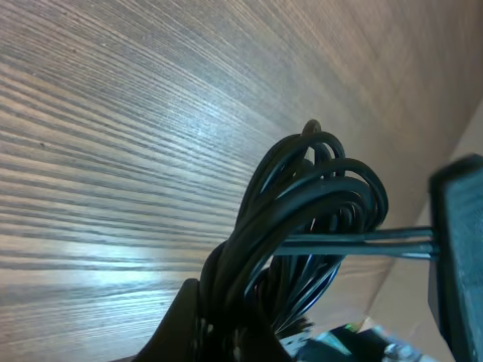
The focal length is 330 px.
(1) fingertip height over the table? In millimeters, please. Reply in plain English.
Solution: The drop is 149 mm.
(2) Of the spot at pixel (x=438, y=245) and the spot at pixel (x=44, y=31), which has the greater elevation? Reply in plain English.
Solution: It's the spot at pixel (x=438, y=245).
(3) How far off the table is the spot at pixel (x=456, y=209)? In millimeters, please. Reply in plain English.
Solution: It's 183 mm up.
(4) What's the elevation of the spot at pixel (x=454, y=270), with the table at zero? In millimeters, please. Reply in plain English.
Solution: Its height is 189 mm.
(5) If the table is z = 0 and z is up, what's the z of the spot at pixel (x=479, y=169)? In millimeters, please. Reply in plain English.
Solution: Its height is 184 mm.
